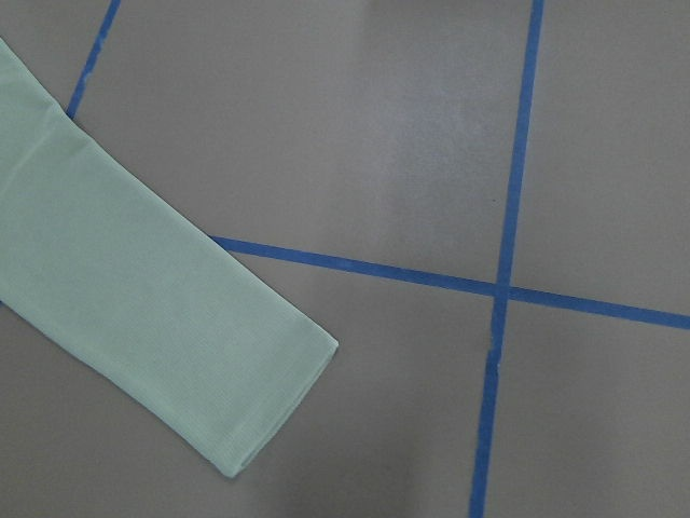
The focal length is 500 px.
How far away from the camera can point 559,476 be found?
0.34 metres

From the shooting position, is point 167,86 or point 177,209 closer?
point 177,209

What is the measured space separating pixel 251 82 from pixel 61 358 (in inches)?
11.12

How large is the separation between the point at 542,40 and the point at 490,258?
205 millimetres

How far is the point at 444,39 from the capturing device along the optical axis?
17.45 inches

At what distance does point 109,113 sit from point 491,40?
350 millimetres

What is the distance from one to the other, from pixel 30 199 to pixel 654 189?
20.54 inches

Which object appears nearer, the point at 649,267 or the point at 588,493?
the point at 588,493

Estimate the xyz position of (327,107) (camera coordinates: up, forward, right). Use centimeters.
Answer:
(13.1, 43.6, -1.7)

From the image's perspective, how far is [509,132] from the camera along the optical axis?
16.24 inches

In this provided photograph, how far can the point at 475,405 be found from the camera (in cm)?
35.7

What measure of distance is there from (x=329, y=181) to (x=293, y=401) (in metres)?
0.18

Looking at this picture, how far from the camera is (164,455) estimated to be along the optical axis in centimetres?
36.8

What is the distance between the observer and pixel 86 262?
1.367 ft

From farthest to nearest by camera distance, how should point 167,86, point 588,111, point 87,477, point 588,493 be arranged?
point 167,86, point 588,111, point 87,477, point 588,493

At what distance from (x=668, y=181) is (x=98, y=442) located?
482 mm

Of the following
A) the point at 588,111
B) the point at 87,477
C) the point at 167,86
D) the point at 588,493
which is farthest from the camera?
the point at 167,86

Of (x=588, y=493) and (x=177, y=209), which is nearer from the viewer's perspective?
(x=588, y=493)

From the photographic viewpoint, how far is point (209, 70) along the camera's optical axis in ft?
1.50

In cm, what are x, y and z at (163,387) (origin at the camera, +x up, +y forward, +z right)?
(-10.0, 38.1, -14.0)

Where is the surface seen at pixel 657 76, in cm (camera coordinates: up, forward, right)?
(15.1, 41.4, 25.9)

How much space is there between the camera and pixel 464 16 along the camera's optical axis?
448mm

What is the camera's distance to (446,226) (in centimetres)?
39.6
